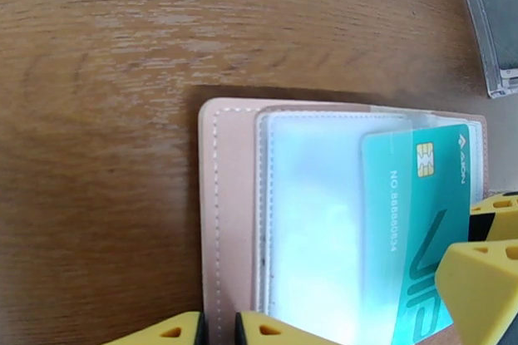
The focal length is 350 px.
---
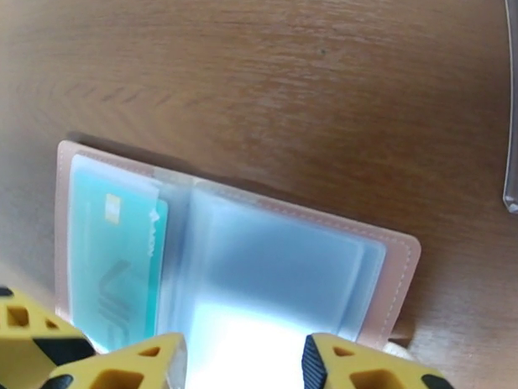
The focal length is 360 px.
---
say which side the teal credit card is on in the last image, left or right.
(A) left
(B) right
(A)
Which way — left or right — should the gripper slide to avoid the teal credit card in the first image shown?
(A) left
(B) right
(A)
